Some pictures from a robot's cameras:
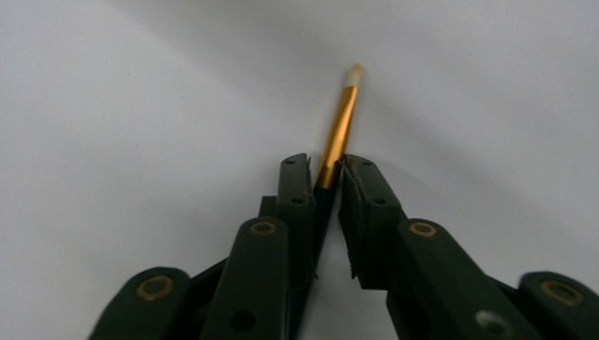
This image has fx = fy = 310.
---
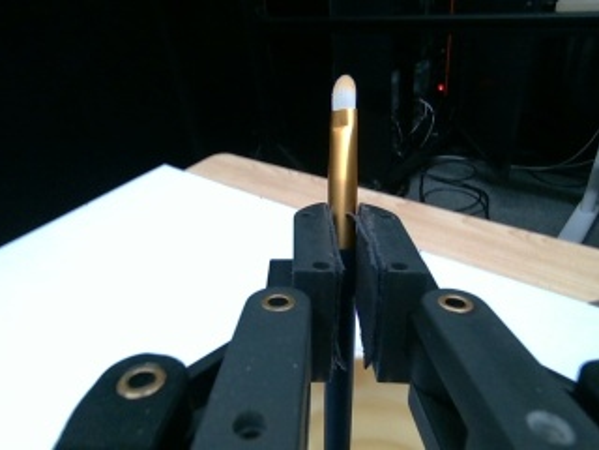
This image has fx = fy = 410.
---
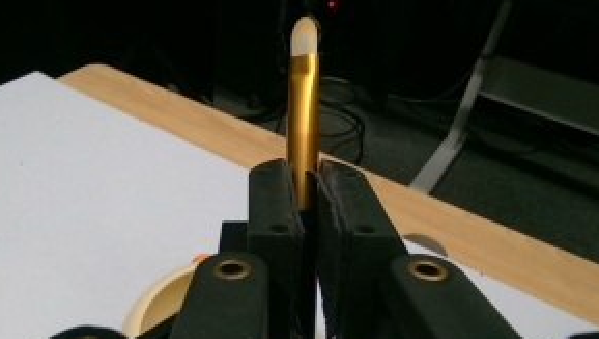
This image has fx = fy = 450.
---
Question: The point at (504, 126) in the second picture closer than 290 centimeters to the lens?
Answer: yes

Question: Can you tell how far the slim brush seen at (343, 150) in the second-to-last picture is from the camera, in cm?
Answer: That's 10.5 centimeters.

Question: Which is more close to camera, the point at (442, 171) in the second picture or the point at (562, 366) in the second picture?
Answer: the point at (562, 366) in the second picture

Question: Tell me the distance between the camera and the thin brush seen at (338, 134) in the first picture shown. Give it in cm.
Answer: It's roughly 10.9 centimeters from the lens.

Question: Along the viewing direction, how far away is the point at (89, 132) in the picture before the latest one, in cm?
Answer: I'd say 96.1 centimeters.

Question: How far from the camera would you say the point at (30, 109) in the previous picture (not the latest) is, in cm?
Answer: Around 85.5 centimeters.

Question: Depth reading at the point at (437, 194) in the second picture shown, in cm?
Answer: I'd estimate 170.4 centimeters.

